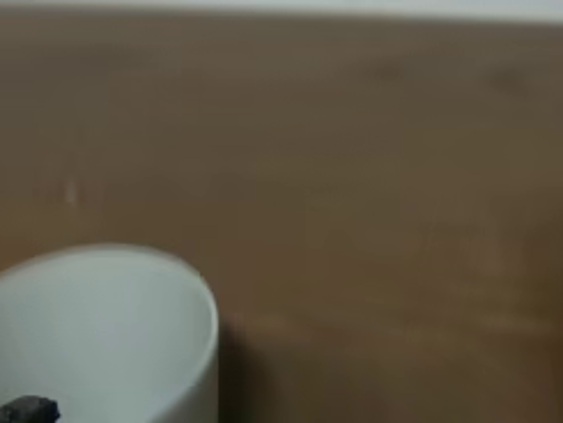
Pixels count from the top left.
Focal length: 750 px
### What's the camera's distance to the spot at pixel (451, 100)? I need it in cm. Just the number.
47.6

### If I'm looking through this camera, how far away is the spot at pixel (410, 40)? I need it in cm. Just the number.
55.2

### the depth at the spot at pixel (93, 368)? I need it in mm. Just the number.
269

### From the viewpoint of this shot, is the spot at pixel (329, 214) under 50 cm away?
yes

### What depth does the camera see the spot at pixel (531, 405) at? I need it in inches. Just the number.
11.3

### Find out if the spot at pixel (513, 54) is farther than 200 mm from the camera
yes

